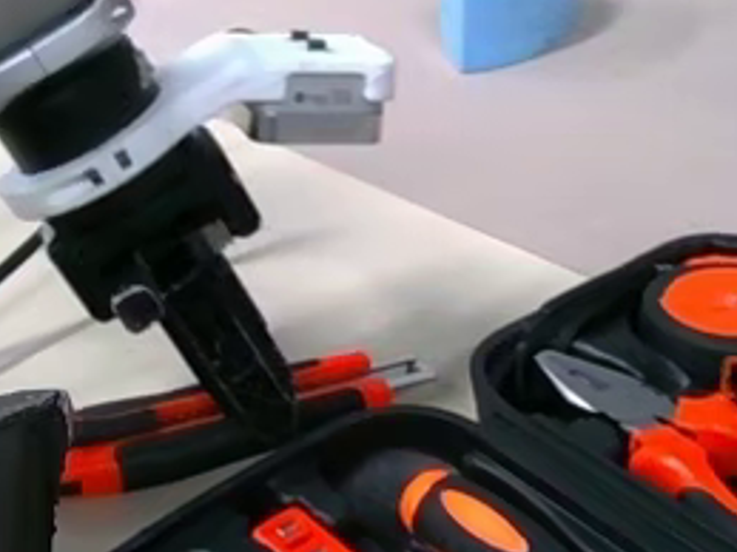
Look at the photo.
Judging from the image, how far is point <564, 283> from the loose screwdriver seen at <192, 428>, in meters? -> 0.162 m
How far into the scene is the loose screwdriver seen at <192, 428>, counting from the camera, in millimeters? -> 353 mm
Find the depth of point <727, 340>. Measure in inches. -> 13.7 in
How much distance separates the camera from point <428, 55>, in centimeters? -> 65.5 cm
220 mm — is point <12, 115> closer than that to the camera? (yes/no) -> no
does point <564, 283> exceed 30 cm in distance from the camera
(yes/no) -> yes
